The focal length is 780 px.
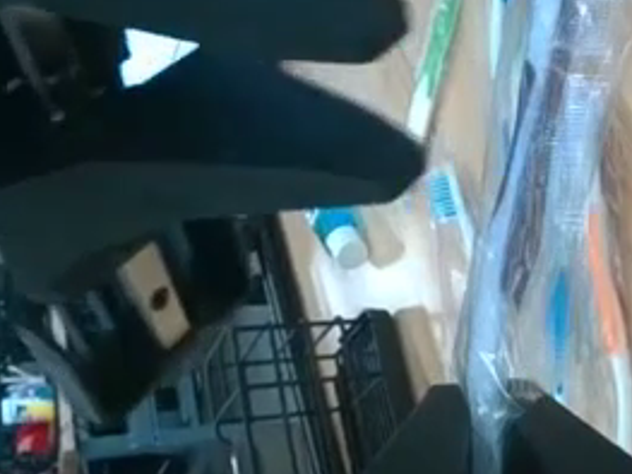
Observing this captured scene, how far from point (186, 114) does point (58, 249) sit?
0.116ft

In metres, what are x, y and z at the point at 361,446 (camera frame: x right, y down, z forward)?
(0.030, 0.134, 0.495)

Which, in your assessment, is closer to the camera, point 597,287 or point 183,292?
point 183,292

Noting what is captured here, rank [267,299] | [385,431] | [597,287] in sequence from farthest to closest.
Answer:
1. [267,299]
2. [385,431]
3. [597,287]

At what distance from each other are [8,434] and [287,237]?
3.26 m

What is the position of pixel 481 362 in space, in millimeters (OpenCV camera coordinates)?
(23, 17, 106)

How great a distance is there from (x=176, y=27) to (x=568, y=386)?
0.27 m

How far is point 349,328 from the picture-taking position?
512mm

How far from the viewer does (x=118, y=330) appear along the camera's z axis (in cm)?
19.3

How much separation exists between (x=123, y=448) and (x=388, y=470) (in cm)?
366.4

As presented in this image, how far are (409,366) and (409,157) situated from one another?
1.199ft

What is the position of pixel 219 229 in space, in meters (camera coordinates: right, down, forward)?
(-0.025, -0.002, 0.215)

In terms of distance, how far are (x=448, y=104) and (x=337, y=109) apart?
0.31 m

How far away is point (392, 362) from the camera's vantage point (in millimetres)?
469

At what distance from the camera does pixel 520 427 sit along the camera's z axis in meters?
0.09

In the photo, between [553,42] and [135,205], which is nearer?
[553,42]

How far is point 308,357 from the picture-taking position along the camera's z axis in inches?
22.76

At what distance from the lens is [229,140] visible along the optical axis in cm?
12.9

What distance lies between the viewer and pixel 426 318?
0.45 meters

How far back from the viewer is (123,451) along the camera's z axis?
3541 millimetres

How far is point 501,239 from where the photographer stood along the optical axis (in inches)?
4.38

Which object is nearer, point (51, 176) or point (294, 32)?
point (294, 32)

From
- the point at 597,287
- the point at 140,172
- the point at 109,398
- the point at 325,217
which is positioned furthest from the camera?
the point at 325,217
